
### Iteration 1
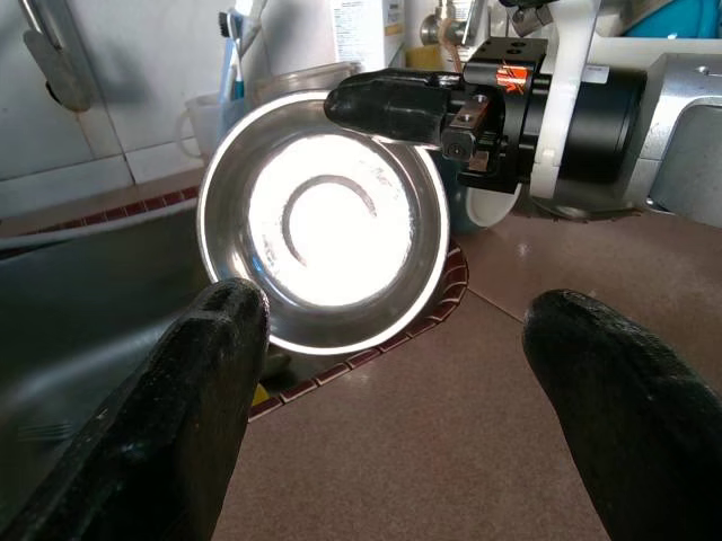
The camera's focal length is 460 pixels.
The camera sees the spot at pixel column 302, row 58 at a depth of 579mm.

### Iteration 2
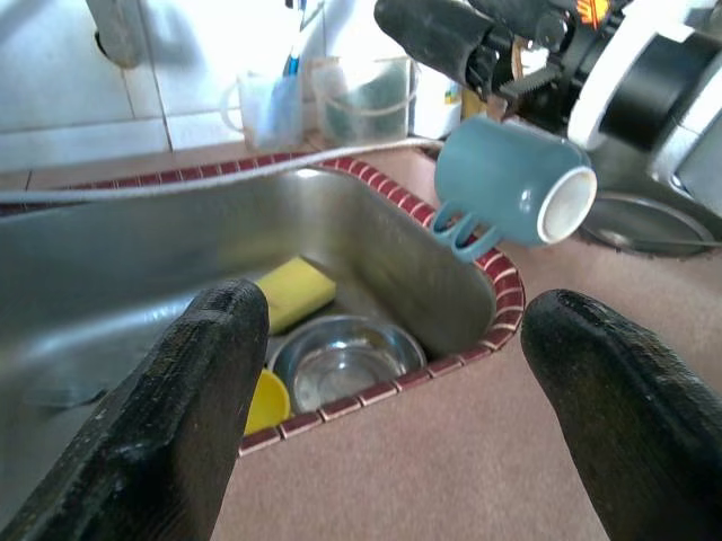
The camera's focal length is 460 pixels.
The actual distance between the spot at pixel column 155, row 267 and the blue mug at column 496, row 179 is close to 349mm.
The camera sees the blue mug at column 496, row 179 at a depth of 312mm.
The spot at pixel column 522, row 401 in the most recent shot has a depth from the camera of 217mm.

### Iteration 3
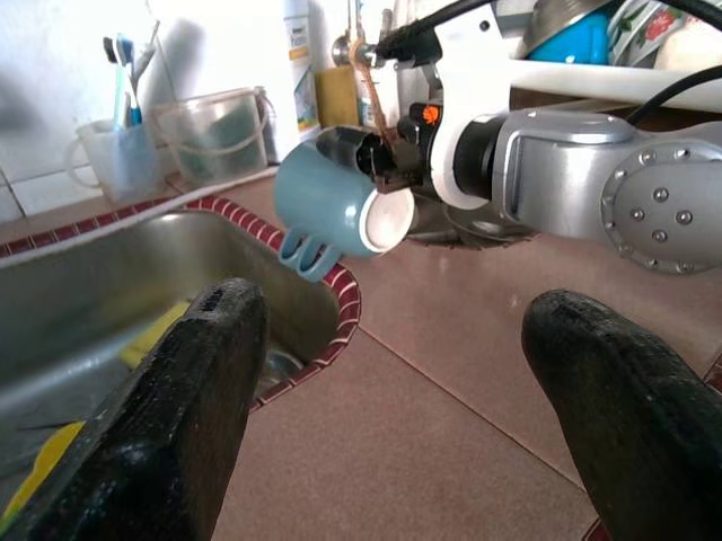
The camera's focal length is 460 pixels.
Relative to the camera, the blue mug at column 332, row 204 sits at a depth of 327mm.
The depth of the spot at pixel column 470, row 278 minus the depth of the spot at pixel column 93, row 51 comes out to -150mm.
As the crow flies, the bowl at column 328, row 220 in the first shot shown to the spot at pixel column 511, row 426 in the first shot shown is 157mm.
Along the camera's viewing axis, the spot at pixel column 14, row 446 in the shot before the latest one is 366mm out.
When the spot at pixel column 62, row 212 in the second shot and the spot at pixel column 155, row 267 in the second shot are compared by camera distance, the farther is the spot at pixel column 155, row 267 in the second shot.
